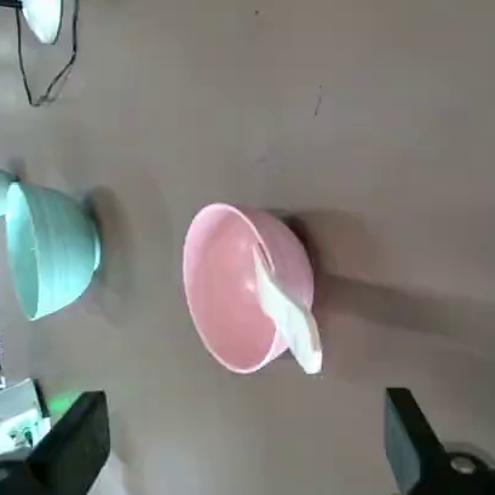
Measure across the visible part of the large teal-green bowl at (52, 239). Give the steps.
Physical size ≈ 16.5 cm
Opposite edges: (44, 188), (63, 306)
Size in pixels = √((63 - 44)² + (306 - 188)²) = 120 px
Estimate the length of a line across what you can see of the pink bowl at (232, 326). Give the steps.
Physical size ≈ 11.1 cm
Opposite edges: (248, 211), (248, 372)
Size in pixels = 372 - 211 = 161 px
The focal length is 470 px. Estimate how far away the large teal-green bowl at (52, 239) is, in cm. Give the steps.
Depth = focal length · physical size / size in pixels = 470 · 16.5 / 120 = 64.6 cm
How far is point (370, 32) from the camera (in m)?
0.28
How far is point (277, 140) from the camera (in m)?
0.36
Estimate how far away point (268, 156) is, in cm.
36.6
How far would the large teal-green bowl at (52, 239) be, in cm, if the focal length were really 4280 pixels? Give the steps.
Depth = focal length · physical size / size in pixels = 4280 · 16.5 / 120 = 588.5 cm
